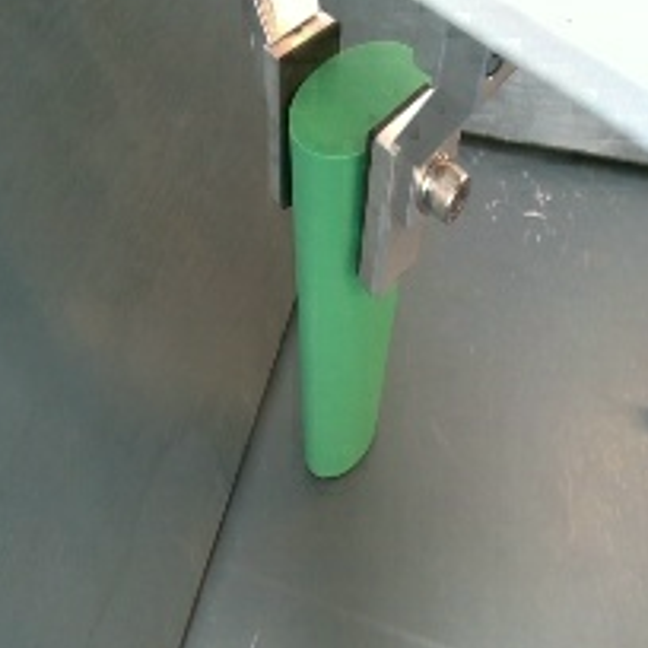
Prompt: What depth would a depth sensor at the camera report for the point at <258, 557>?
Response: In camera coordinates, the point at <258, 557> has a depth of 9.0 inches.

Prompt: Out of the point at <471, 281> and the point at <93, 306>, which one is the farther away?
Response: Looking at the point at <471, 281> and the point at <93, 306>, the one further back is the point at <471, 281>.

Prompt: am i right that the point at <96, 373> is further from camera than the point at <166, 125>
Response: Nope.

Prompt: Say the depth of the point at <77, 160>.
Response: The point at <77, 160> lies at roughly 8.3 inches from the camera.

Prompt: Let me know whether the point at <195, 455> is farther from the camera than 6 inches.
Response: Yep.

